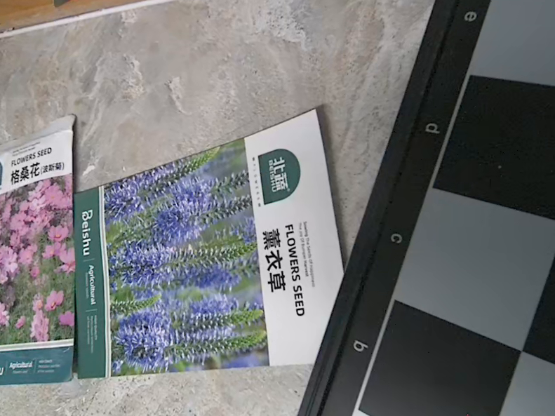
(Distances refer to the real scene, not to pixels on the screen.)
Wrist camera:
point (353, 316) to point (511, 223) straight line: 0.060m
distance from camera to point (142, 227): 0.274m
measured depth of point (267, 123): 0.255m
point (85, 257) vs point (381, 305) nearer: point (381, 305)
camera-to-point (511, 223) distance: 0.172m
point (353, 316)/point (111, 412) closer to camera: point (353, 316)
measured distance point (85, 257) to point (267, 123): 0.141m
